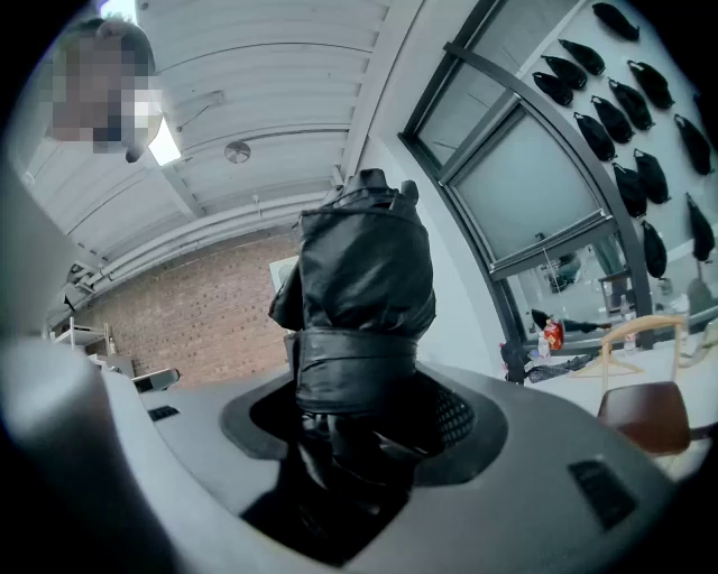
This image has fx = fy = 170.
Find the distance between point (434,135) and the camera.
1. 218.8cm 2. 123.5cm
2. 123.5cm
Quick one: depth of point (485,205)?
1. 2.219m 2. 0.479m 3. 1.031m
3. 1.031m
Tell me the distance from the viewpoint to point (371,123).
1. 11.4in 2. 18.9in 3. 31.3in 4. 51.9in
4. 51.9in
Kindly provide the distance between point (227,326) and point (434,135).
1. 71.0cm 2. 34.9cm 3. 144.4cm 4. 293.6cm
4. 293.6cm
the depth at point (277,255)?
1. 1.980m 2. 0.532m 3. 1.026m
1. 1.980m
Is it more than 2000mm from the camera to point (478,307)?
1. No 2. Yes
1. No
